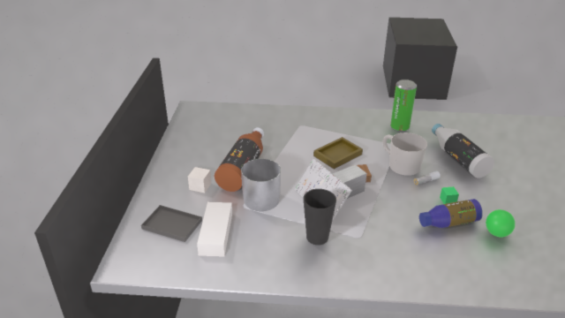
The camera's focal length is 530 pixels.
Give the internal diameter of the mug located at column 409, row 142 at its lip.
around 83 mm

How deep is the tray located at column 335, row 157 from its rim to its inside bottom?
around 11 mm

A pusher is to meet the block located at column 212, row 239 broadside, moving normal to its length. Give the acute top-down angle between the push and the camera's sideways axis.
around 2 deg

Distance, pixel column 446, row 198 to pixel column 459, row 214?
around 79 mm

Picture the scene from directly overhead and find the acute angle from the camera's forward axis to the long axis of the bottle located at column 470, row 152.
around 22 deg

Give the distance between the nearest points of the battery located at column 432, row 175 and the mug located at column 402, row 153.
around 23 mm

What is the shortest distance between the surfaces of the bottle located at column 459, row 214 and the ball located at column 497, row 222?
around 10 mm

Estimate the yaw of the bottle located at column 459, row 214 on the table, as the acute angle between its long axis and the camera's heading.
around 75 deg

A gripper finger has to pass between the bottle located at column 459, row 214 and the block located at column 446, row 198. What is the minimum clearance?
around 29 mm

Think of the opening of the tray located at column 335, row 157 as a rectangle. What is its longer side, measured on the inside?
around 87 mm

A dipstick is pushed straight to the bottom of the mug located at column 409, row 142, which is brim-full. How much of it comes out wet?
around 67 mm

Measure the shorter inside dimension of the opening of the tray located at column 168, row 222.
around 69 mm

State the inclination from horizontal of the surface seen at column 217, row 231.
around 0 deg

